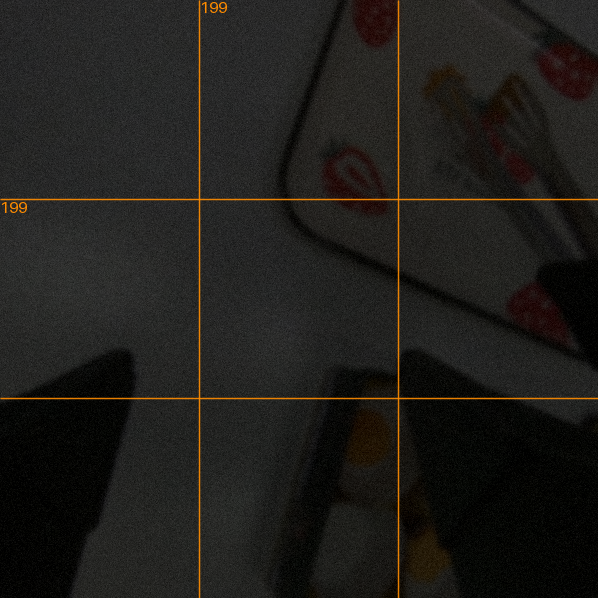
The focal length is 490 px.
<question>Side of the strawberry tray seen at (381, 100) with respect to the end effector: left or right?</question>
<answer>right</answer>
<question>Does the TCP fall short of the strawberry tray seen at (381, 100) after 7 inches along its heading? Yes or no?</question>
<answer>yes</answer>
